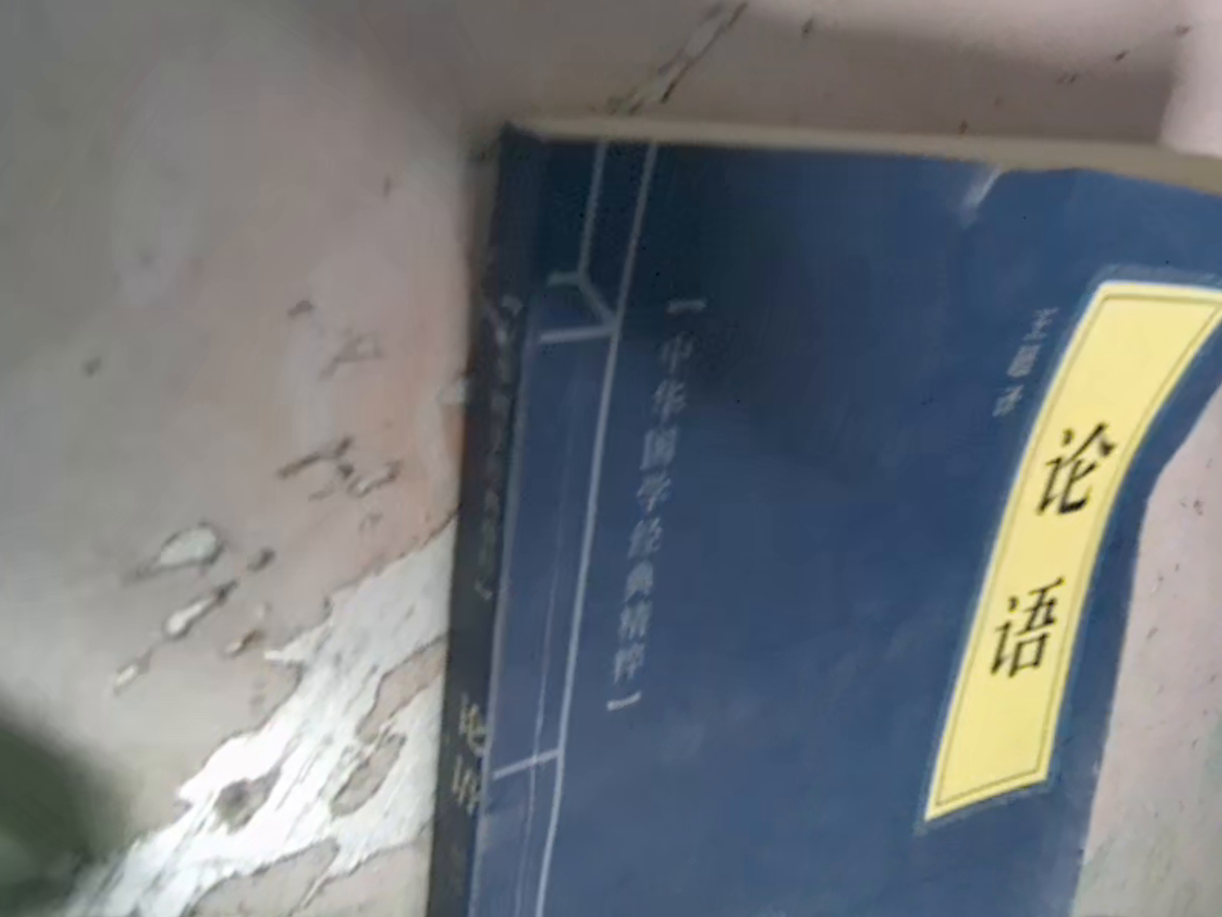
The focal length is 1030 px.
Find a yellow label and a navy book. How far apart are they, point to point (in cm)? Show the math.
Yellow label: at (1147, 322), depth ~ 15.0 cm
Navy book: at (851, 367), depth ~ 12.1 cm
Difference in the image plane ~ 5.1 cm
Depth difference = 15.0 - 12.1 = 2.9 cm
Total distance = sqrt(difference in the image plane**2 + depth difference**2) = sqrt(5.1**2 + 2.9**2) = 5.9 cm
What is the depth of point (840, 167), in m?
0.11
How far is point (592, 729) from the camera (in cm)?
12.1
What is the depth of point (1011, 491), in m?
0.15
